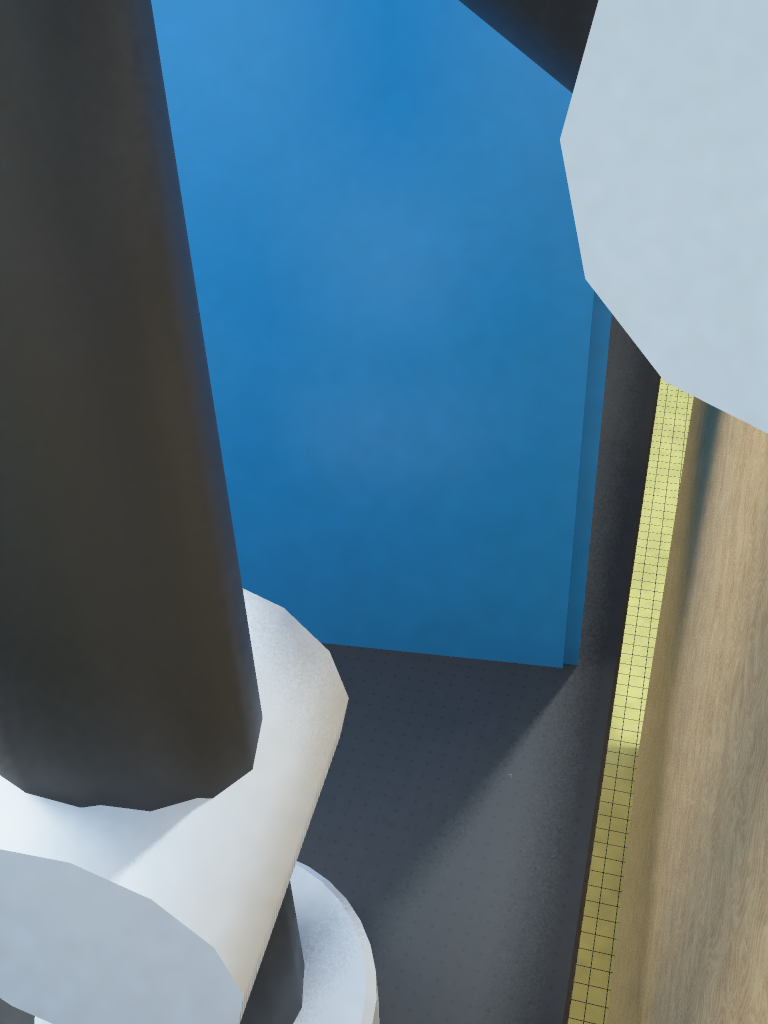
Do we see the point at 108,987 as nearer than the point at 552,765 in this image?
Yes

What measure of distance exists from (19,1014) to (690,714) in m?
0.316

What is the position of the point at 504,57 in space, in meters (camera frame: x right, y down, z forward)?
(0.047, -0.176, 0.416)

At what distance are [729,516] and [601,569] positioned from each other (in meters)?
0.305

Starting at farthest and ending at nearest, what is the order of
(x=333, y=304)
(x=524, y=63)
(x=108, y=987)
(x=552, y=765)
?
(x=552, y=765), (x=333, y=304), (x=524, y=63), (x=108, y=987)

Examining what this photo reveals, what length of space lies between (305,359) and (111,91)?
12.54 inches

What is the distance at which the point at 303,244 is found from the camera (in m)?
0.481

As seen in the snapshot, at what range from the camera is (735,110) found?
158mm

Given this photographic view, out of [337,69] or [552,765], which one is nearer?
[337,69]

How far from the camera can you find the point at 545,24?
0.176 metres

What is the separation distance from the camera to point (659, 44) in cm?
15.5

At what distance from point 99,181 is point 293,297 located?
0.297 metres

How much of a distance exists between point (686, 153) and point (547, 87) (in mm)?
281

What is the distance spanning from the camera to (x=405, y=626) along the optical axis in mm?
618

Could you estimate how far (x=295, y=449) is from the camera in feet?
1.815

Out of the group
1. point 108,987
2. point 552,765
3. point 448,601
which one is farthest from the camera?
point 448,601

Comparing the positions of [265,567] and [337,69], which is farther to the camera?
[265,567]

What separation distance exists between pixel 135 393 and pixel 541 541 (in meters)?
0.358

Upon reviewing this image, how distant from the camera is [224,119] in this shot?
17.81 inches

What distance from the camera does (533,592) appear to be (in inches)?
22.97

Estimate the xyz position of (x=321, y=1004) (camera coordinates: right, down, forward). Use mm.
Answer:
(-25, 197, 430)

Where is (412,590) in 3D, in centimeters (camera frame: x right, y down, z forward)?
(1.6, 4.4, 59.9)

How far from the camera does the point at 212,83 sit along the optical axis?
0.444 metres
